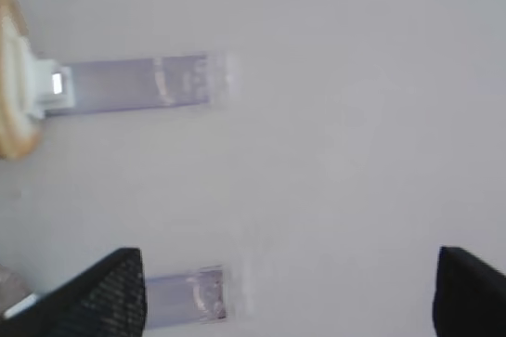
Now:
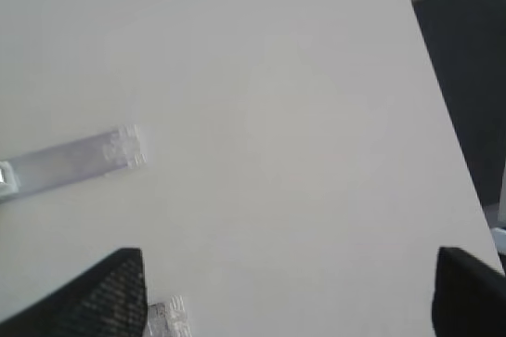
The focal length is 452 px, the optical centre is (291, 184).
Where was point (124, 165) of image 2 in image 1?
[204, 101]
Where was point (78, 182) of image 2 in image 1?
[147, 110]
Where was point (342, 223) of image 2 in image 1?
[438, 223]
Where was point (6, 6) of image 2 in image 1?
out of view
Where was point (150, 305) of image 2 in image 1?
[206, 271]
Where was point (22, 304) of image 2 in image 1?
[61, 240]
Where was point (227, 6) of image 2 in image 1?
out of view
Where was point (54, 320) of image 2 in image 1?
on the gripper
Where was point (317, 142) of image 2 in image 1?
[433, 122]
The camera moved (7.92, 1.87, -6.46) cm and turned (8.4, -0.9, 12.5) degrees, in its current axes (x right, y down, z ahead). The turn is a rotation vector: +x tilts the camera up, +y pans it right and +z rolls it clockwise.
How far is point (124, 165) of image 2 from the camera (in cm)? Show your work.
Same point in image 1: (204, 101)
Lens distortion: small
Without the rotation = (204, 101) rotated by (-8.4, 0.9, -12.5) degrees = (204, 187)
Parallax in x = 204 - 124 = 80 px
Pixels from centre = 204 - 291 = -87 px
Depth = (focal length * move right - pixels from centre * move ahead) / parallax = (452 * 7.92 - (-87) * (-6.46)) / 80 = (3579.84 - 562.02) / 80 = 3017.82 / 80 = 37.7 cm
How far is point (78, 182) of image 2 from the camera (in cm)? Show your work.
Same point in image 1: (147, 110)
Lens distortion: small
Without the rotation = (147, 110) rotated by (-8.4, 0.9, -12.5) degrees = (151, 208)
Parallax in x = 151 - 78 = 73 px
Pixels from centre = 151 - 291 = -140 px
Depth = (focal length * move right - pixels from centre * move ahead) / parallax = (452 * 7.92 - (-140) * (-6.46)) / 73 = (3579.84 - 904.4) / 73 = 2675.44 / 73 = 36.6 cm
